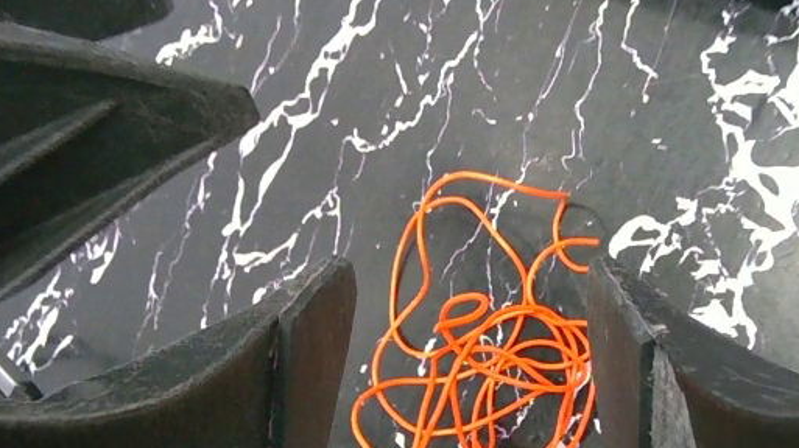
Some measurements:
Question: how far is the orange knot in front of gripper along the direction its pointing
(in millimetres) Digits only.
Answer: 40

